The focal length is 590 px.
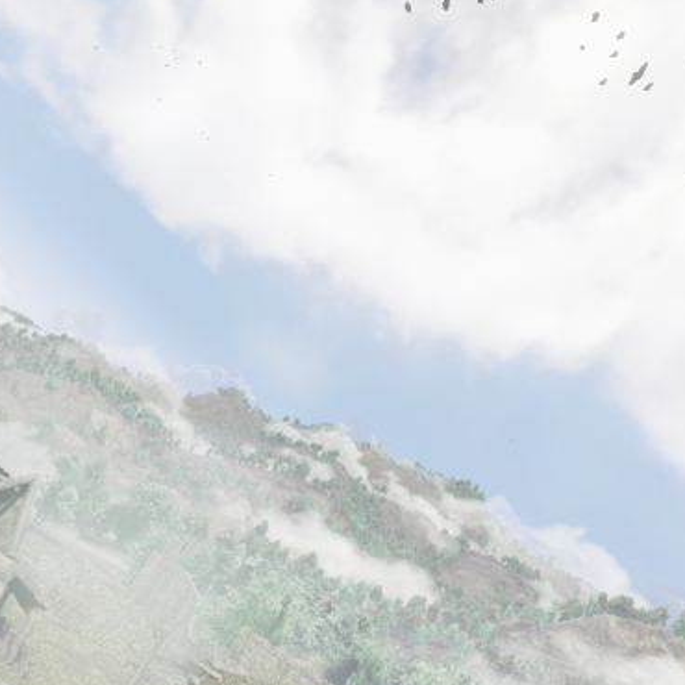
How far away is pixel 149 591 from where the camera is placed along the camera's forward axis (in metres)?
58.5

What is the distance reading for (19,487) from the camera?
25549 millimetres

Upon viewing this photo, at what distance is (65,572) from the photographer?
5074cm

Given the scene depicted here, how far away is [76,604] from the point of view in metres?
36.3

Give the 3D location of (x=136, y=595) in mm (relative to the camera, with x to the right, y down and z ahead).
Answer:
(-22705, 27820, 59240)

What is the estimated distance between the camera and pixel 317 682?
25.0 metres

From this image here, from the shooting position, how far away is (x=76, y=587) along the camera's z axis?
5057cm

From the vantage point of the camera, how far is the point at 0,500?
25981 mm

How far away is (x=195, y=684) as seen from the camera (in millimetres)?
10680

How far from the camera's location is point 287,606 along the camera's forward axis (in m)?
42.0
